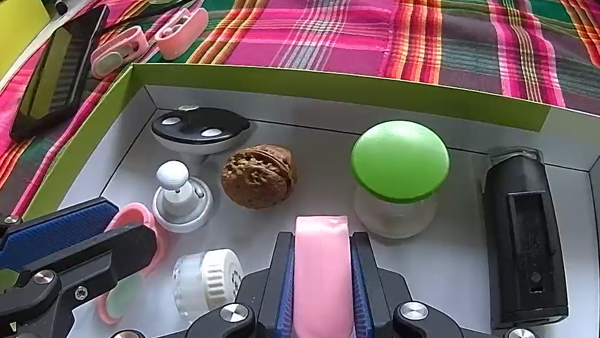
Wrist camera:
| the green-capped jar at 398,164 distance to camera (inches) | 4.5 |
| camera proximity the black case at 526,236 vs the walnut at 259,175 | black case |
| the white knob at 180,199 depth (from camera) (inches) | 5.2 |
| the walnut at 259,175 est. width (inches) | 1.1 |
